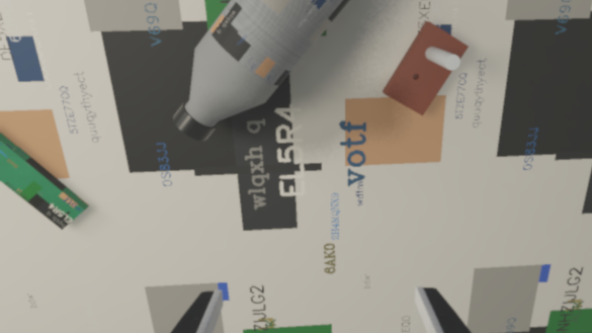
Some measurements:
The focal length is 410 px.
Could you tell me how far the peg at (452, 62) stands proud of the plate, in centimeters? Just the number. 4.7
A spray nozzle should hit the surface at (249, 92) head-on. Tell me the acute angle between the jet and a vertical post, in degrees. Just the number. 32
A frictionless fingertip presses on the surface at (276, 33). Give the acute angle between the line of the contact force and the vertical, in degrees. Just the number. 12
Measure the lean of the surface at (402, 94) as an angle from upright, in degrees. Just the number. 90
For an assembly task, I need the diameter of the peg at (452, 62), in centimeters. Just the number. 1.1
